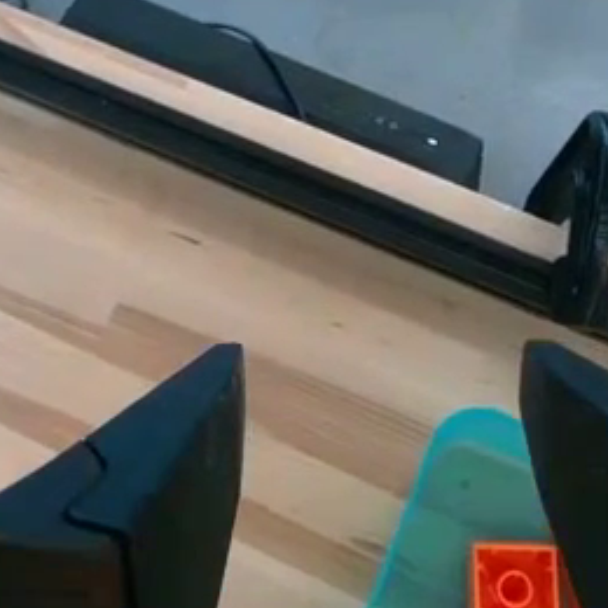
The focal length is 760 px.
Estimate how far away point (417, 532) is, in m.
0.32
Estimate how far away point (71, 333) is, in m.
0.35
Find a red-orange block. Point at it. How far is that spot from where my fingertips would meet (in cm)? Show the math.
Where the fingertips would meet: pixel (394, 371), depth: about 10.9 cm
Red-orange block: pixel (517, 604), depth: about 29.7 cm
Forward = object depth - fingertip depth = 29.7 - 10.9 = 18.8 cm
Right of the fingertips: about 6.7 cm
Down from the fingertips: about 12.4 cm
Total distance = sqrt(forward^2 + right^2 + down^2) = sqrt(18.8^2 + 6.7^2 + 12.4^2) = 23.5 cm
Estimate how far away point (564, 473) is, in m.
0.09
